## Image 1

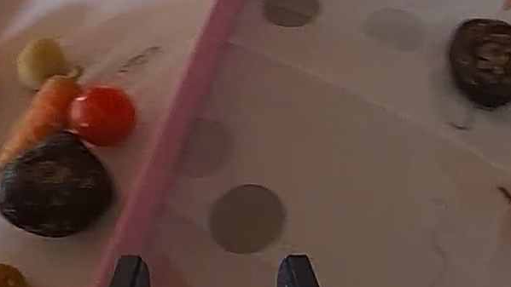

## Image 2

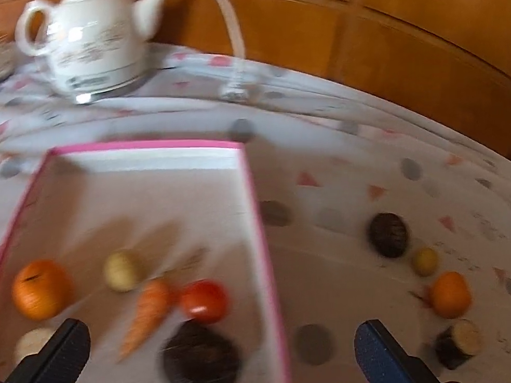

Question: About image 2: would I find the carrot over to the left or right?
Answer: Left.

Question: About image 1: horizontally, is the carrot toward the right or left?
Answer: Left.

